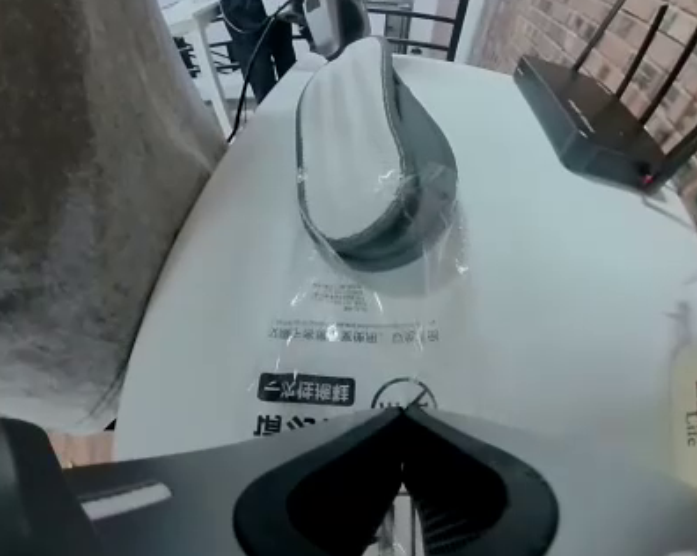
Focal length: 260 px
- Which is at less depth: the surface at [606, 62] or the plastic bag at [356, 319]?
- the plastic bag at [356, 319]
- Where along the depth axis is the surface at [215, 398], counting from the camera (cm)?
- 15.1 cm
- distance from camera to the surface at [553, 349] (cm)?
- 14.2 cm
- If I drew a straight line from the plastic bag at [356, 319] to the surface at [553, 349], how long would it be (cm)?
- 13.6 cm
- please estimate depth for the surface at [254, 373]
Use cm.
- 15.7 cm
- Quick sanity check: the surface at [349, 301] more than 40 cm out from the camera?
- no
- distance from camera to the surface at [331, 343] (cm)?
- 16.1 cm
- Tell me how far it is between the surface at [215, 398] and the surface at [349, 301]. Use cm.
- 10.3 cm
